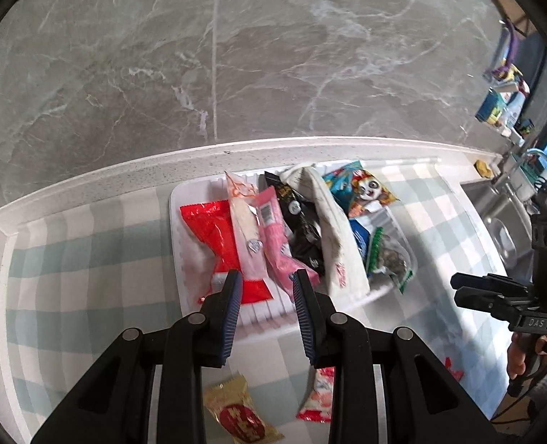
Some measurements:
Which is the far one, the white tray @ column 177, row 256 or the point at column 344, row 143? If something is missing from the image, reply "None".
The point at column 344, row 143
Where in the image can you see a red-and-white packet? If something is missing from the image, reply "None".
column 318, row 394
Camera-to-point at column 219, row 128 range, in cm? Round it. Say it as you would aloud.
Twenty-four centimetres
